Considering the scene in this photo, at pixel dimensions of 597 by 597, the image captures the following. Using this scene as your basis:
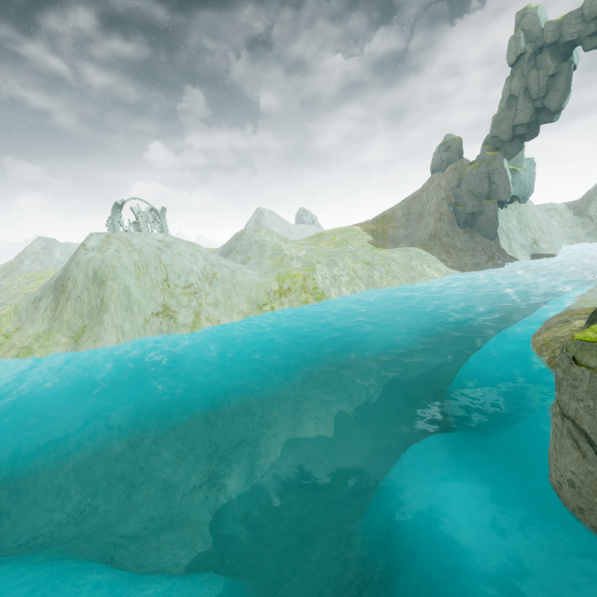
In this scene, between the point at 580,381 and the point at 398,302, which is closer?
the point at 580,381

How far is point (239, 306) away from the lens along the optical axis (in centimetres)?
2742

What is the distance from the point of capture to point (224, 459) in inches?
723

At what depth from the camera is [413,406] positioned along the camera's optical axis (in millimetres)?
24281

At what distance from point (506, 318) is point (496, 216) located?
1475 cm

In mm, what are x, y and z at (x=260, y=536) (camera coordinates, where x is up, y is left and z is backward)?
(-11640, 1845, -14578)

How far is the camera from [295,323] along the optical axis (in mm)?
27844

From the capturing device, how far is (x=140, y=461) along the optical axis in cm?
1772

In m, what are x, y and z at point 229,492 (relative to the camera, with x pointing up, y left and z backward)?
(-11.23, 3.98, -17.31)

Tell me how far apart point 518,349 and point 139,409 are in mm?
23260

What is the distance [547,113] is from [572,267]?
820 inches

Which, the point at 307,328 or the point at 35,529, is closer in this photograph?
the point at 35,529

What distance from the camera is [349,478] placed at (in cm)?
1912

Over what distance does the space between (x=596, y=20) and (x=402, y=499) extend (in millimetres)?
49837

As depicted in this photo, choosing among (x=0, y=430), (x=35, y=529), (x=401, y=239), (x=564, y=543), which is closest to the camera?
(x=564, y=543)

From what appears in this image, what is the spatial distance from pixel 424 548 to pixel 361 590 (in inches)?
114

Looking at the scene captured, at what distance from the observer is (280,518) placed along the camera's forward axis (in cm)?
1516

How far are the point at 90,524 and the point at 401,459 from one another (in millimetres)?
15932

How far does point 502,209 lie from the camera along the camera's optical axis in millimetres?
42594

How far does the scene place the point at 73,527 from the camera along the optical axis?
49.9 feet

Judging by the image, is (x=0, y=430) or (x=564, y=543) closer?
(x=564, y=543)

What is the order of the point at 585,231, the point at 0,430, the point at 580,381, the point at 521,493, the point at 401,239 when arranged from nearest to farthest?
the point at 580,381 < the point at 521,493 < the point at 0,430 < the point at 401,239 < the point at 585,231

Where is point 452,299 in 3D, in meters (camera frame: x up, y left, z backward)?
(-0.15, -16.71, -32.31)
